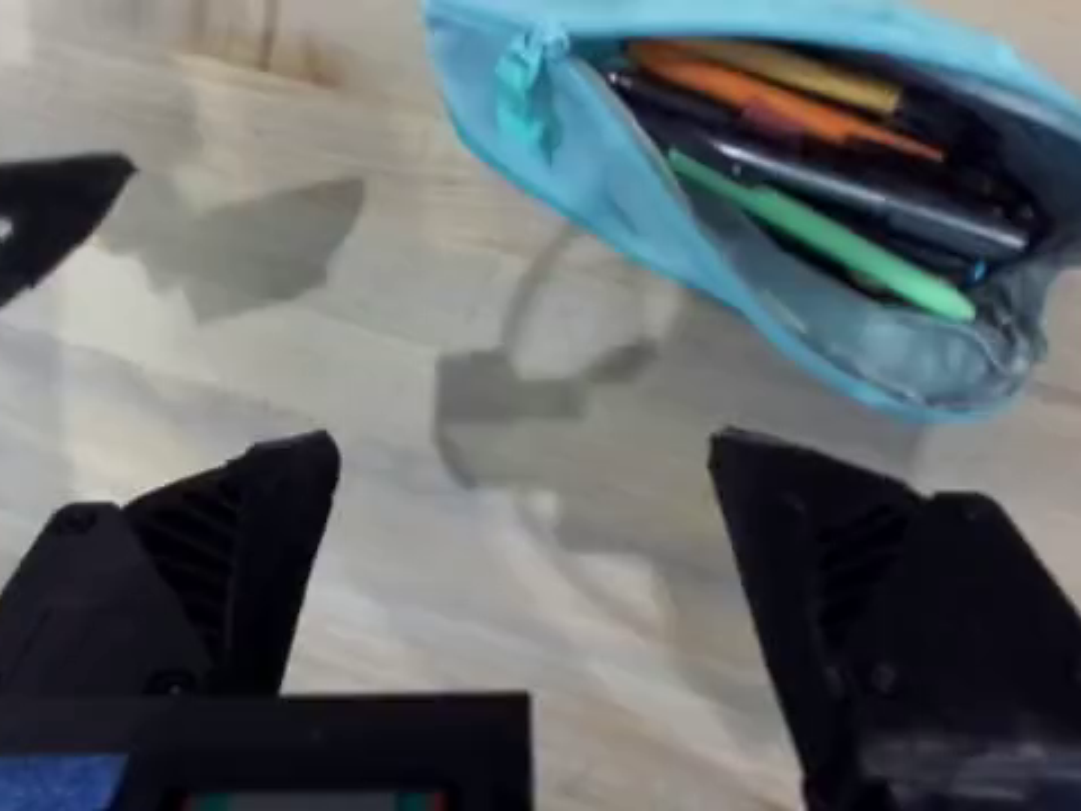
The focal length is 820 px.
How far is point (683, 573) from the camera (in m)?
0.347
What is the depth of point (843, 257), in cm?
26.7
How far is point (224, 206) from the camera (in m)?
0.354
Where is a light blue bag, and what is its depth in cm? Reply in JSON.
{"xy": [543, 122], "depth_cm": 25.6}
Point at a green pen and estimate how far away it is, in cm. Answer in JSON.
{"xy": [780, 210], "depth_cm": 26.8}
